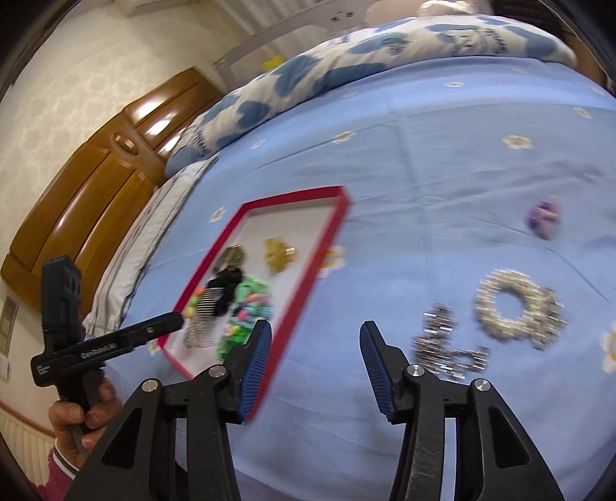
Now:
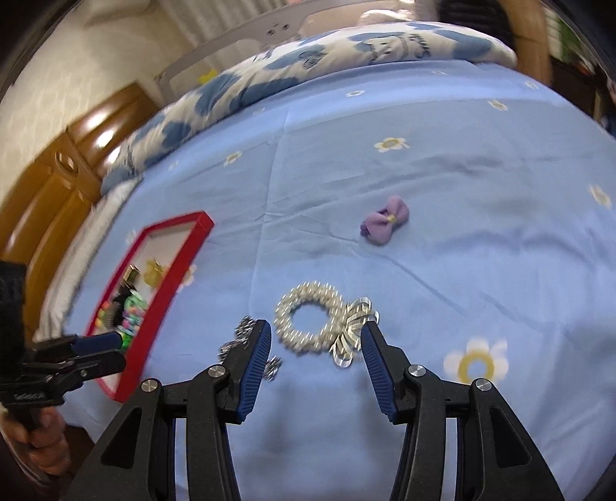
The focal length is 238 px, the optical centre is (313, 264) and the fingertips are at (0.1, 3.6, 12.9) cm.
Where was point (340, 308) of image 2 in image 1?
[539, 296]
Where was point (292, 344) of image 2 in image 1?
[502, 331]
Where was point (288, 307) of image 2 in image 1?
[490, 294]
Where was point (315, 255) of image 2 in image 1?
[494, 243]
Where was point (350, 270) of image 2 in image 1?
[529, 260]
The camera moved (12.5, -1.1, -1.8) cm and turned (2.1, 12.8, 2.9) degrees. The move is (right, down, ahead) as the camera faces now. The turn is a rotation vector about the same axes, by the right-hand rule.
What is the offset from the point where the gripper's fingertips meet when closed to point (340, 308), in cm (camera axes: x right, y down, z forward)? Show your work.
Same point in image 1: (539, 296)
Lens distortion: too large to triangulate
Depth by eye ≈ 17.7 cm
Right of the camera = (x − centre x) × depth ÷ focal length = (340 − 313) × 17.7 ÷ 238 = 2.0 cm
Down from the camera = (y − centre y) × depth ÷ focal length = (308 − 264) × 17.7 ÷ 238 = 3.3 cm
Offset = (right, down, depth) − fingertips = (2.0, 3.3, 17.7) − (0.1, 3.6, 12.9) = (1.9, -0.3, 4.8) cm
Between the fingers? no
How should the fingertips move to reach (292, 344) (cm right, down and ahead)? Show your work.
Same point in image 1: (502, 331)
Lens distortion: too large to triangulate
Depth by eye ≈ 17.5 cm
Right of the camera ≈ -1.6 cm
Down from the camera ≈ 6.1 cm
Offset = (right, down, depth) − fingertips = (-1.6, 6.1, 17.5) − (0.1, 3.6, 12.9) = (-1.7, 2.5, 4.6) cm
Between the fingers? no
